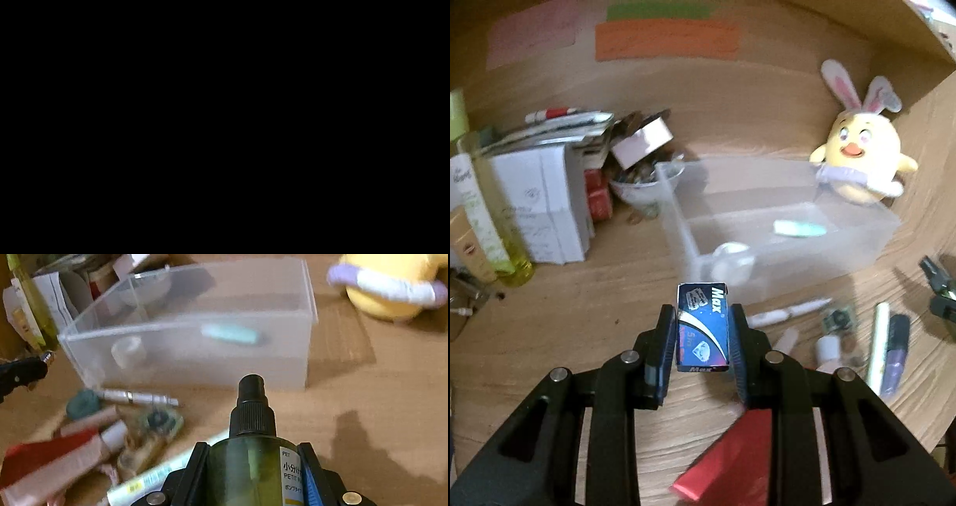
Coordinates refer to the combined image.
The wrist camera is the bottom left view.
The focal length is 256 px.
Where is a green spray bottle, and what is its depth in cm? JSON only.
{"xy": [251, 485], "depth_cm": 8.5}
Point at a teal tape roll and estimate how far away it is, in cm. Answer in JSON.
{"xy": [84, 403], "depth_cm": 22.6}
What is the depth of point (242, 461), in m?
0.092
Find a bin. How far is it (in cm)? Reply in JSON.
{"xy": [189, 344], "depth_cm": 20.6}
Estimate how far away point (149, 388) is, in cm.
25.3
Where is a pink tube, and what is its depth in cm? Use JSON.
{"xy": [62, 477], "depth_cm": 15.3}
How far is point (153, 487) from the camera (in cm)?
15.7
